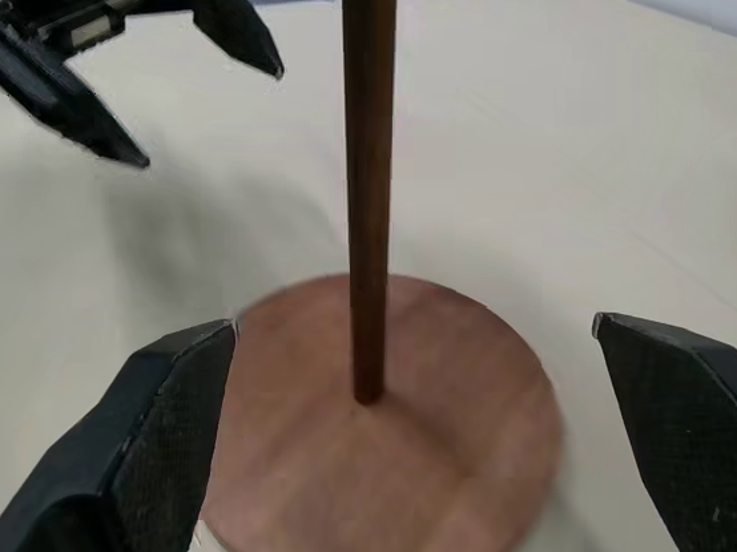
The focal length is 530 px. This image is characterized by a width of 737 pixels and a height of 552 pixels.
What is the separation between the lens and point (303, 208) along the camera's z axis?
0.979ft

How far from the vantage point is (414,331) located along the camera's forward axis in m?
0.218

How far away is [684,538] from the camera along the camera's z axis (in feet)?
0.243

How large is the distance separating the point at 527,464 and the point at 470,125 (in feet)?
0.906

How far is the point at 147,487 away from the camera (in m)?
0.062

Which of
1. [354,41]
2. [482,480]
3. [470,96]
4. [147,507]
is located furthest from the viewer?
[470,96]

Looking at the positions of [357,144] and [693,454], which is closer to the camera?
[693,454]

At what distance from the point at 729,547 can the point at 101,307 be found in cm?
23.9

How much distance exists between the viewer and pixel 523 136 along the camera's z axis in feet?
1.241

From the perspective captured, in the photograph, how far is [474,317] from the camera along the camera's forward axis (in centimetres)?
22.5

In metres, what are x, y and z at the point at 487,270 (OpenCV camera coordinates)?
(0.059, -0.003, 0.261)

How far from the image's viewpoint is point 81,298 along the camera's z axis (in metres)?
0.240

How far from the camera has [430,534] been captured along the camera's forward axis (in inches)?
6.17

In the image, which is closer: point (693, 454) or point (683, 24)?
point (693, 454)

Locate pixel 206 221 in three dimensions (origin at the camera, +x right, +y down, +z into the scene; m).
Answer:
(-0.089, -0.030, 0.289)

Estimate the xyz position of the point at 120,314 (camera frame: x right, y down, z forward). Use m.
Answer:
(-0.111, 0.017, 0.233)

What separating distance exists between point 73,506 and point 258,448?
127 mm

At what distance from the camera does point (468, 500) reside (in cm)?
16.5

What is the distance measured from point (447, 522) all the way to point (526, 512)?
0.083ft

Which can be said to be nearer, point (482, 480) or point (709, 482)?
point (709, 482)

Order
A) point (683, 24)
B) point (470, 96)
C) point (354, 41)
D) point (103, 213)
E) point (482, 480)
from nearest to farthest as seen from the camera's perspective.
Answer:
point (354, 41) → point (482, 480) → point (103, 213) → point (470, 96) → point (683, 24)

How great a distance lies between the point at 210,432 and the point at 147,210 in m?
0.238

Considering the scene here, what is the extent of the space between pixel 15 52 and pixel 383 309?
0.471ft
